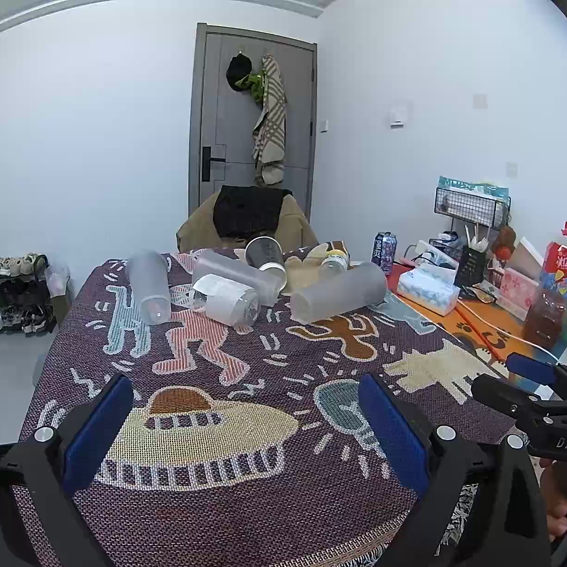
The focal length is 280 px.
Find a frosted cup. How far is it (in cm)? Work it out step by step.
Pixel: (145, 267)
Edge pixels: (131, 288), (168, 285)
Span in pixels = sqrt((168 - 131)^2 + (288 - 285)^2) = 37 px
Actual span: about 6.4 cm
Depth = focal length * actual span / span in pixels = 280 * 6.4 / 37 = 48.4 cm
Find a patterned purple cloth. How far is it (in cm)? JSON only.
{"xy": [245, 467], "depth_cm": 22.8}
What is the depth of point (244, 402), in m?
0.30
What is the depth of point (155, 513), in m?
0.17
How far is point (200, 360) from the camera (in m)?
0.37
